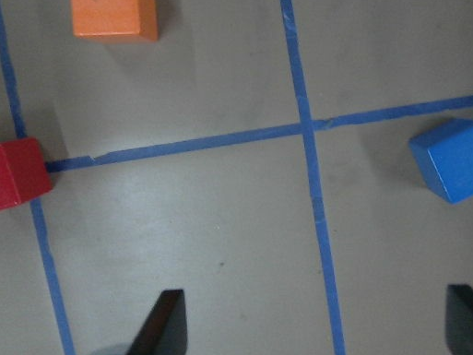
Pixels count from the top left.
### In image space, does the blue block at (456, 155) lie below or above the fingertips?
The blue block at (456, 155) appears above the fingertips in the 2D image.

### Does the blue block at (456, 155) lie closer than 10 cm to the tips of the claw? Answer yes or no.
no

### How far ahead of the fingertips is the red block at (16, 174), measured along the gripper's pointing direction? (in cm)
17.1 cm in the pointing direction.

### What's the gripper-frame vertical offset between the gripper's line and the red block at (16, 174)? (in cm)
A correction of 1.4 cm up.

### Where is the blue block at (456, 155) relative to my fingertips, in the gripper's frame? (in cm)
It's 12.0 cm to the right, 2.9 cm up and 16.9 cm forward.

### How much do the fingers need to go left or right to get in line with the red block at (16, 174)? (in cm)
Just about 21.7 cm to the left.

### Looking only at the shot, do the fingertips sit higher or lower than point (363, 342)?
In the shot, the fingertips appear higher than point (363, 342).

